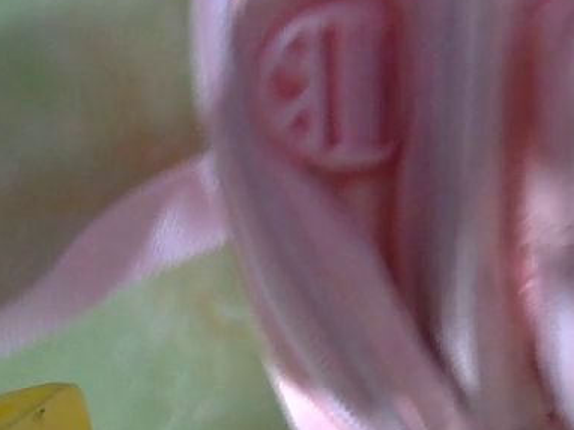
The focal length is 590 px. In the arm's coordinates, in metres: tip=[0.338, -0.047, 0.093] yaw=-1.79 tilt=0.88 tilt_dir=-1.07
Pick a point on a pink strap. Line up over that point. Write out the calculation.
Pink strap: pixel (169, 221)
Spot straight below the gripper: (289, 354)
Gap right in the picture ≈ -0.001 m
Gap up in the picture ≈ 0.024 m
Picture right, in the arm's axes = (cos(yaw), sin(yaw)) = (cos(-1.79), sin(-1.79)) = (-0.217, -0.976)
Picture up, in the arm's axes = (-sin(yaw), cos(yaw)) = (0.976, -0.217)
Move = gap right × picture right + gap up × picture up = -0.001 × (-0.217, -0.976) + 0.024 × (0.976, -0.217) = (0.024, -0.004) m
New position = tip + move = (0.338, -0.047) + (0.024, -0.004) = (0.362, -0.051) m
Distance to move = √(0.024² + (-0.004)²) = 0.024 m
Lined up before moving (within 0.02 m)? 0.024 ≥ 0.02, so no
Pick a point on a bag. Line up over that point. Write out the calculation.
Bag: pixel (519, 86)
Spot straight below the gripper: (289, 354)
Gap right in the picture ≈ 0.054 m
Gap up in the picture ≈ 0.057 m
Picture right, in the arm's axes = (cos(yaw), sin(yaw)) = (cos(-1.79), sin(-1.79)) = (-0.217, -0.976)
Picture up, in the arm's axes = (-sin(yaw), cos(yaw)) = (0.976, -0.217)
Move = gap right × picture right + gap up × picture up = 0.054 × (-0.217, -0.976) + 0.057 × (0.976, -0.217) = (0.044, -0.065) m
New position = tip + move = (0.338, -0.047) + (0.044, -0.065) = (0.382, -0.112) m
Distance to move = √(0.044² + (-0.065)²) = 0.078 m
Lined up before moving (within 0.02 m)? 0.078 ≥ 0.02, so no
